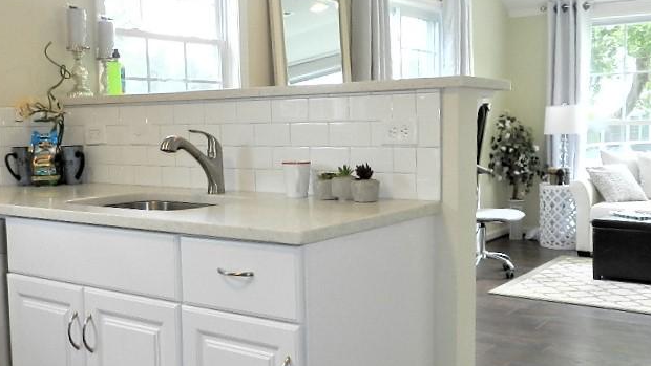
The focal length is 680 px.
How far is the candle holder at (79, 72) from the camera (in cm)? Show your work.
Edges: (79, 48), (80, 96)
Physical size: about 20.4 cm
Size in the image = sqrt((80 - 79)^2 + (96 - 48)^2) = 48 px
Depth = focal length * physical size / size in the image = 680 * 20.4 / 48 = 289.0 cm
